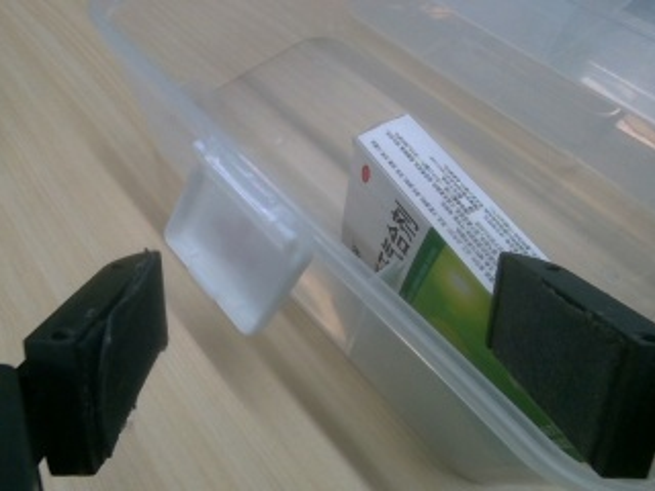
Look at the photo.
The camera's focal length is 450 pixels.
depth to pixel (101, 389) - 0.065 meters.
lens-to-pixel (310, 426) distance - 0.220 meters.
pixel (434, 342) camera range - 0.144 meters.
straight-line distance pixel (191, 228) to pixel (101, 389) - 0.141 meters.
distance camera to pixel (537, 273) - 0.088 meters.
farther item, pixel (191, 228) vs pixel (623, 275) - Pixel (623, 275).
